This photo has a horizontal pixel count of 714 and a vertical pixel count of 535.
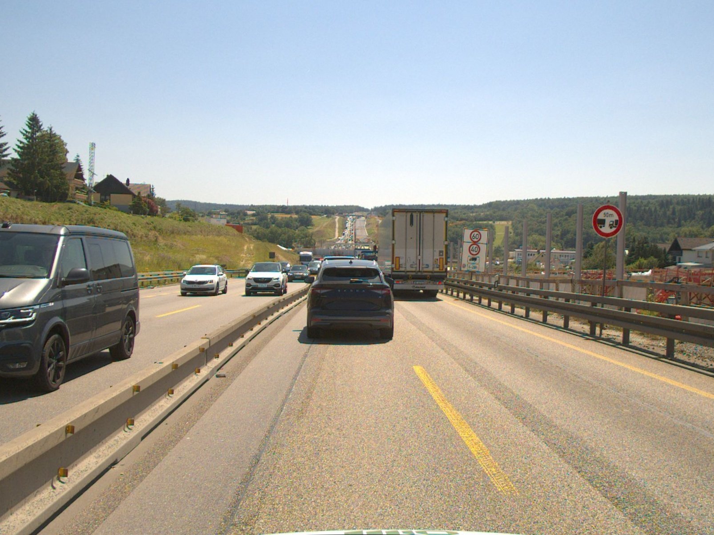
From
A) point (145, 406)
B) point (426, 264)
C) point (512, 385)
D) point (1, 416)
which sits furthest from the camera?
point (426, 264)

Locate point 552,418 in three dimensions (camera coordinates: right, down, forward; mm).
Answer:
(1994, 1475, 7355)

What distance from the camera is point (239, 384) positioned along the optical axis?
9.16 meters

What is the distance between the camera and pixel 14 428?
666cm

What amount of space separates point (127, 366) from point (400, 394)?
4.41 m

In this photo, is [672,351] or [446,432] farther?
[672,351]

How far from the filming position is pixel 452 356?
1233 centimetres

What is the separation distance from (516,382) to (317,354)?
3.87 meters

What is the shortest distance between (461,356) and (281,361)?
10.3ft

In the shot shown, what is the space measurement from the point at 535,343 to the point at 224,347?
21.6ft

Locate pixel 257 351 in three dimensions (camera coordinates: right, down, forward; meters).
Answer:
(-1.74, 1.41, 12.65)

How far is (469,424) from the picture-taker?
6995 mm

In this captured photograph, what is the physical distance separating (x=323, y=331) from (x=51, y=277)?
595cm

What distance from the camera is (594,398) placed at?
8.45 m

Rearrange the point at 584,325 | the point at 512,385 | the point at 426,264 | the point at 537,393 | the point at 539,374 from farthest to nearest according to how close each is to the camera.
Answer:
1. the point at 426,264
2. the point at 584,325
3. the point at 539,374
4. the point at 512,385
5. the point at 537,393

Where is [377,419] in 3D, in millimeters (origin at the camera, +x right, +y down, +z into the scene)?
(204, 1450, 7214)

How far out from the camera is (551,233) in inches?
1460

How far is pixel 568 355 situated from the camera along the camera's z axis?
1250cm

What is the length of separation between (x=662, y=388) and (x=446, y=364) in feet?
10.8

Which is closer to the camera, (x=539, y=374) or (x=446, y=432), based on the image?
(x=446, y=432)

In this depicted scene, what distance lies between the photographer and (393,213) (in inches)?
1290

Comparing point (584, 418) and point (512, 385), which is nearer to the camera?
point (584, 418)

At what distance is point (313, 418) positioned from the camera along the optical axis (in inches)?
285
